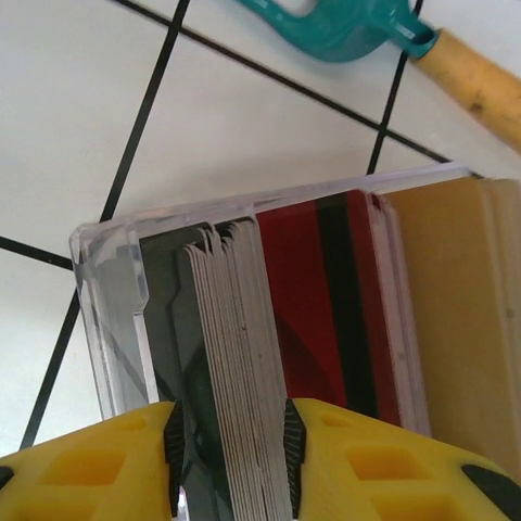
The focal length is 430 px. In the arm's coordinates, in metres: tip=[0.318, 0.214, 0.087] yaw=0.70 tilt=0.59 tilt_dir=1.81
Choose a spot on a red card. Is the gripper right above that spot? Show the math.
Red card: at (313, 293)
Spot straight below the gripper: (178, 365)
Gap right in the image ≈ 0.028 m
Gap up in the image ≈ 0.026 m
Image right, in the arm's axes = (cos(yaw), sin(yaw)) = (cos(0.70), sin(0.70)) = (0.765, 0.644)
Image up, in the arm's axes = (-sin(yaw), cos(yaw)) = (-0.644, 0.765)
Move = gap right · image right + gap up · image up = 0.028 · (0.765, 0.644) + 0.026 · (-0.644, 0.765) = (0.005, 0.038) m
Goal = tip + move = (0.318, 0.214) + (0.005, 0.038) = (0.323, 0.252) m
Length of the move = √(0.005² + 0.038²) = 0.038 m
Lined up (within 0.02 m)? 0.038 ≥ 0.02, so no
